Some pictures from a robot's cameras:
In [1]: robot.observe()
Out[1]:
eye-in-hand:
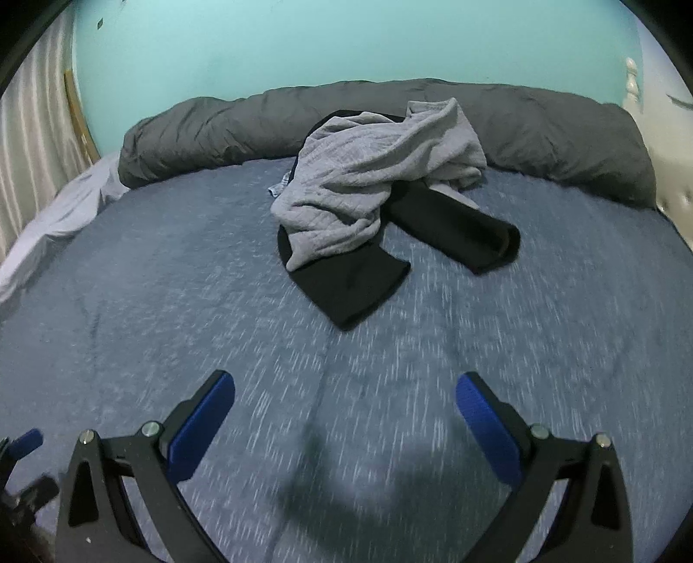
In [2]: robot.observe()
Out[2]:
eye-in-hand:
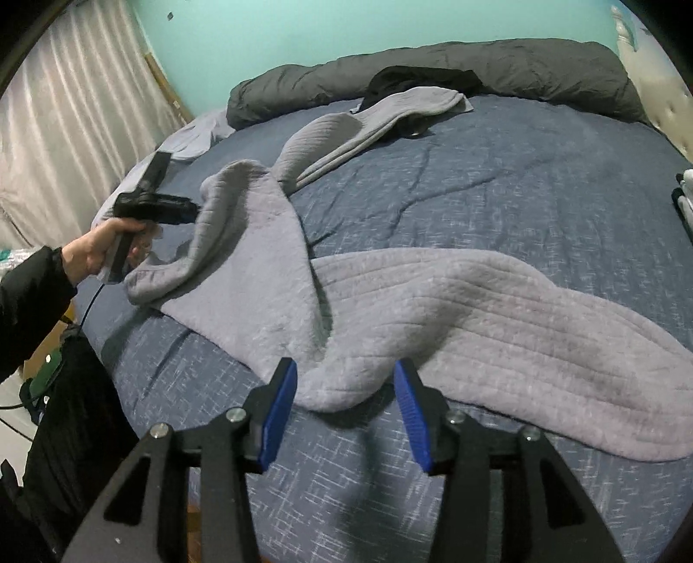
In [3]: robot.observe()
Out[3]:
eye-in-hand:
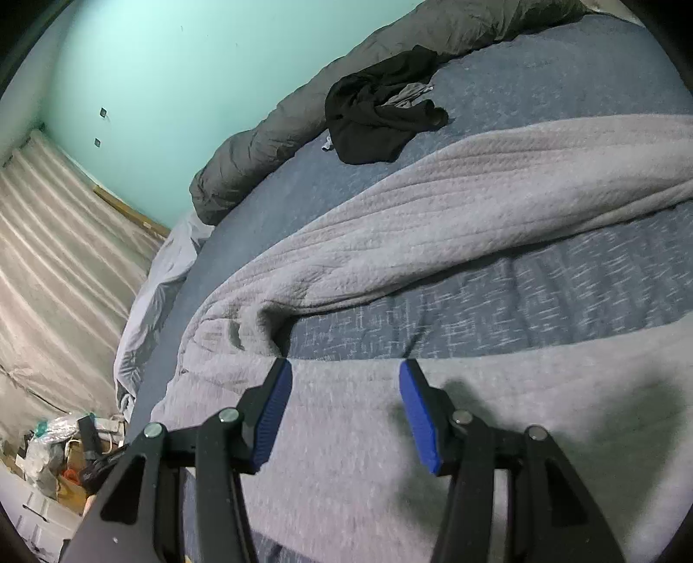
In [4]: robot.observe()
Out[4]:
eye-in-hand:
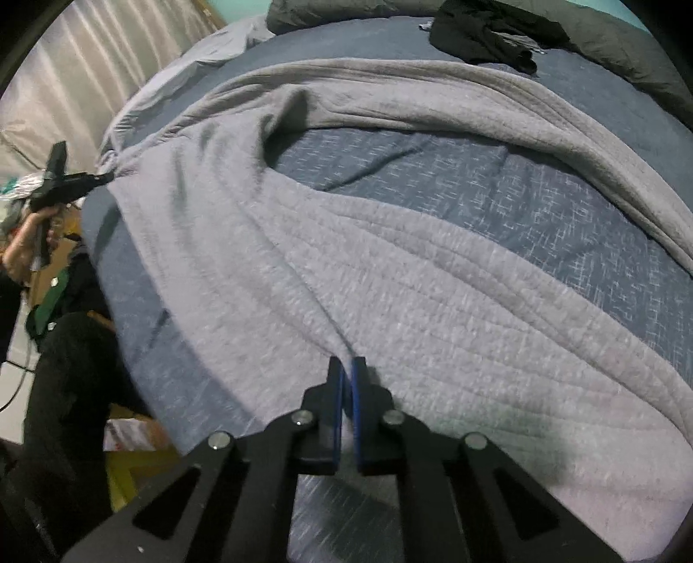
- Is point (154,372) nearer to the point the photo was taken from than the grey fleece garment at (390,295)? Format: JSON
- {"estimate": false}
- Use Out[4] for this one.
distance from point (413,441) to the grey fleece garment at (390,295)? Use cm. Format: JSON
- {"estimate_cm": 9.0}
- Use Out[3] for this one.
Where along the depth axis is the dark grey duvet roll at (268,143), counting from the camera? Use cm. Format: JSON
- {"estimate_cm": 81.5}
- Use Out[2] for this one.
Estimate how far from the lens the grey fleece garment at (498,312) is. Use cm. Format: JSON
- {"estimate_cm": 17.9}
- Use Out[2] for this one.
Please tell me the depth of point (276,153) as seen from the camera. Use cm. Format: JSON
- {"estimate_cm": 62.7}
